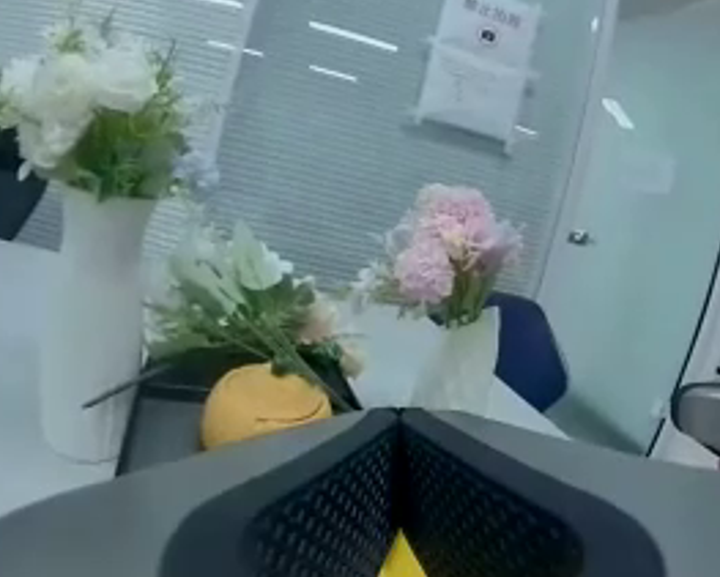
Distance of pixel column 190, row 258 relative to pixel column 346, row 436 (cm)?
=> 29.3 cm
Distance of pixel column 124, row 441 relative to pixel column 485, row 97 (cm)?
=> 121.4 cm
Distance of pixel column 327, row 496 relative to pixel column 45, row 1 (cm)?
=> 151.3 cm
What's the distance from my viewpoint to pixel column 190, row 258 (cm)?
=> 35.0 cm
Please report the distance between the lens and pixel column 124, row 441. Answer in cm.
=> 27.7 cm
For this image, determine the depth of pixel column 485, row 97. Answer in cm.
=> 111.7 cm
